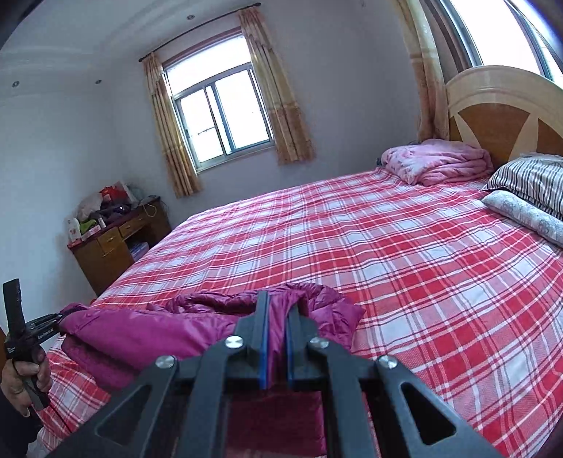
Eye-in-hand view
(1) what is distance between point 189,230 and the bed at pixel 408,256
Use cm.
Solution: ~113.8 centimeters
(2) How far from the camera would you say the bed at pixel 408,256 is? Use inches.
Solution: I'd estimate 17.6 inches.
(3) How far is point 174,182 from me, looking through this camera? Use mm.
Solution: Approximately 2324 millimeters.
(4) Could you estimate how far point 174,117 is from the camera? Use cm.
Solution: Looks like 211.0 centimeters.
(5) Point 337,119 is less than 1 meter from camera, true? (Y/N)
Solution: N
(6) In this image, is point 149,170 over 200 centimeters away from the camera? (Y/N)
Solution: Y
